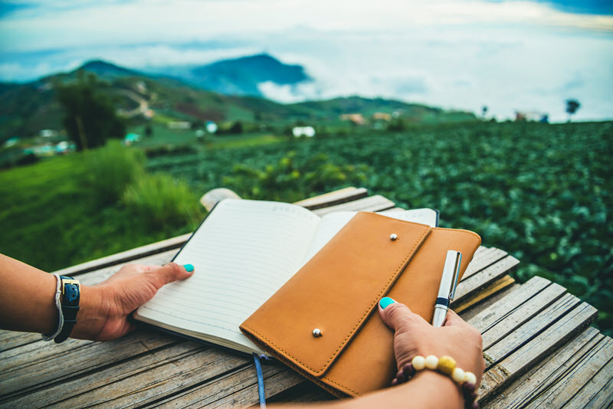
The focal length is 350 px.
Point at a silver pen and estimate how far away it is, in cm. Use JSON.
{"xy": [447, 286], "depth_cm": 28.7}
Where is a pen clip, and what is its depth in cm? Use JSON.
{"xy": [455, 276], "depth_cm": 28.8}
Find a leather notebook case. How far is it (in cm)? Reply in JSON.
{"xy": [355, 302], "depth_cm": 29.2}
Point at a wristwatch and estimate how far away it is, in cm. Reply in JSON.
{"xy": [69, 306], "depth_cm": 28.6}
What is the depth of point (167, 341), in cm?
32.0
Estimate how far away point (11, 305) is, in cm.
26.1
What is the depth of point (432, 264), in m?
0.31
